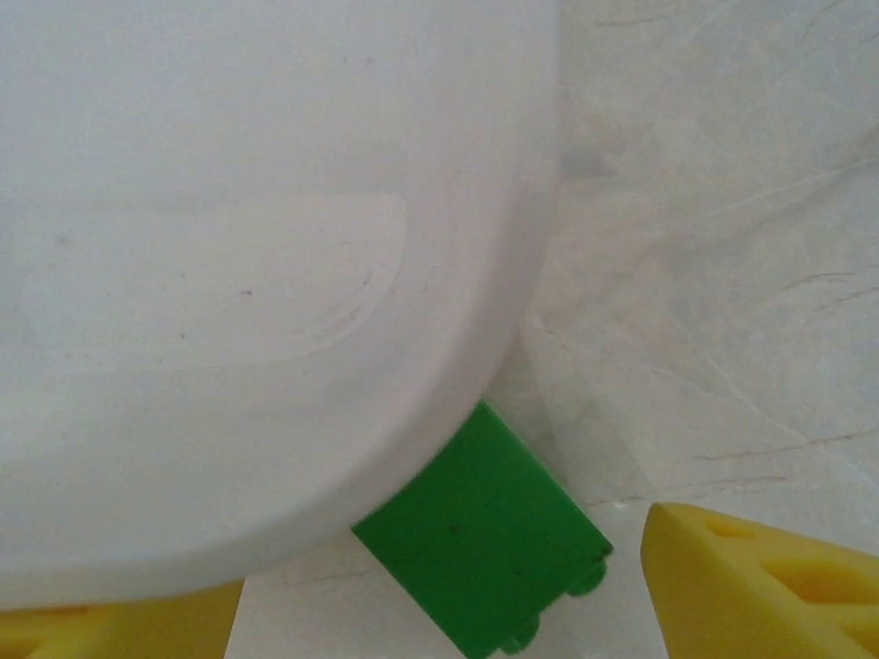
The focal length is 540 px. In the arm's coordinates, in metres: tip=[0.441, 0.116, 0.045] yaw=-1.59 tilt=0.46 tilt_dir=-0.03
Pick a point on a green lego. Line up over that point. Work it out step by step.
Green lego: pixel (486, 541)
Where the gripper would land: (441, 528)
Error right in the image ≈ 0.008 m
Error up in the image ≈ -0.003 m
Image right, in the arm's axes = (cos(yaw), sin(yaw)) = (cos(-1.59), sin(-1.59)) = (-0.019, -1.000)
Image up, in the arm's axes = (-sin(yaw), cos(yaw)) = (1.000, -0.019)
Move = error right × image right + error up × image up = 0.008 × (-0.019, -1.000) + (-0.003) × (1.000, -0.019) = (-0.003, -0.008) m
Target = tip + move = (0.441, 0.116) + (-0.003, -0.008) = (0.438, 0.108) m
Length of the move = √((-0.003)² + (-0.008)²) = 0.009 m
Lined up before the move (within 0.02 m)? 0.009 < 0.02, so yes
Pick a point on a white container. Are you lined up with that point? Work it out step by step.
White container: pixel (272, 205)
Where the gripper would land: (441, 528)
Error right in the image ≈ -0.035 m
Error up in the image ≈ 0.063 m
Image right, in the arm's axes = (cos(yaw), sin(yaw)) = (cos(-1.59), sin(-1.59)) = (-0.019, -1.000)
Image up, in the arm's axes = (-sin(yaw), cos(yaw)) = (1.000, -0.019)
Move = error right × image right + error up × image up = -0.035 × (-0.019, -1.000) + 0.063 × (1.000, -0.019) = (0.064, 0.034) m
Target = tip + move = (0.441, 0.116) + (0.064, 0.034) = (0.505, 0.150) m
Length of the move = √(0.064² + 0.034²) = 0.072 m
Lined up (within 0.02 m)? 0.072 ≥ 0.02, so no
